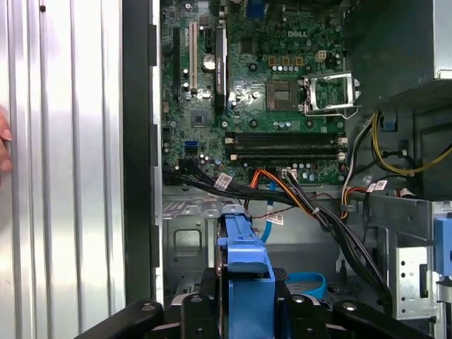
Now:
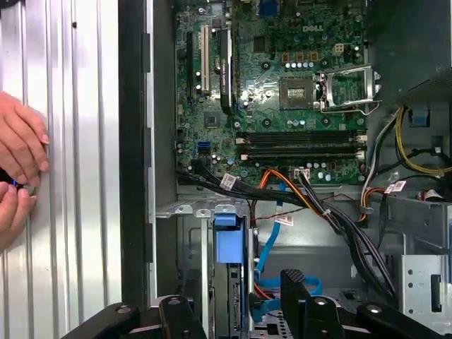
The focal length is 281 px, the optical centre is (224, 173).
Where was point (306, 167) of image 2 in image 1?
[292, 167]
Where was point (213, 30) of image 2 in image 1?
[201, 27]
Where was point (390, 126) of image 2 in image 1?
[366, 130]
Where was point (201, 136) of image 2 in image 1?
[188, 135]
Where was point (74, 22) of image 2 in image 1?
[42, 6]
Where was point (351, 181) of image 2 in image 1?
[331, 180]
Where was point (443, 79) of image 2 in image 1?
[423, 89]
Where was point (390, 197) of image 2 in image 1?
[372, 195]
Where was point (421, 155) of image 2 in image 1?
[390, 157]
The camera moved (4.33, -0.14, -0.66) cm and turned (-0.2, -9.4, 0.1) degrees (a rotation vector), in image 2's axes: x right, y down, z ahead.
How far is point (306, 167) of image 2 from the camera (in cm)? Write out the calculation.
Same point in image 1: (292, 167)
Lens distortion: small
With the camera's turn undone = (292, 167) rotated by (0.2, 9.4, -0.1) degrees = (343, 165)
Disparity in x = 343 − 306 = 37 px
Pixels from centre = 343 − 224 = 119 px
Depth = (focal length × move right − pixels from centre × move ahead) / disparity = (281 × 4.33 − 119 × (-0.66)) / 37 = (1216.73 − (-78.54)) / 37 = 1295.27 / 37 = 35.0 cm
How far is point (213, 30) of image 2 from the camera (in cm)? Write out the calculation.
Same point in image 1: (201, 27)
Lens distortion: small
With the camera's turn undone = (201, 27) rotated by (0.2, 9.4, -0.1) degrees = (247, 26)
Disparity in x = 247 − 213 = 34 px
Pixels from centre = 247 − 224 = 23 px
Depth = (focal length × move right − pixels from centre × move ahead) / disparity = (281 × 4.33 − 23 × (-0.66)) / 34 = (1216.73 − (-15.18)) / 34 = 1231.91 / 34 = 36.2 cm
